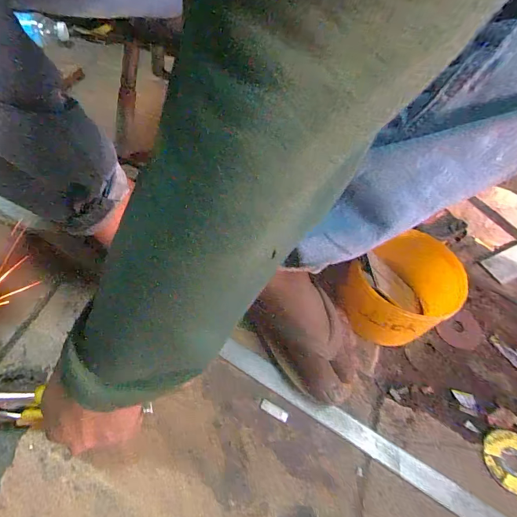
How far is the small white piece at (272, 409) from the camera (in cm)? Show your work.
Edges: (260, 402), (287, 419)
True span ~ 3.4 cm
Apparent span = sqrt((287 - 260)**2 + (419 - 402)**2) = 32 px
Focal length ~ 360 px
Distance = focal length * true span / apparent span = 360 * 3.4 / 32 = 38.2 cm
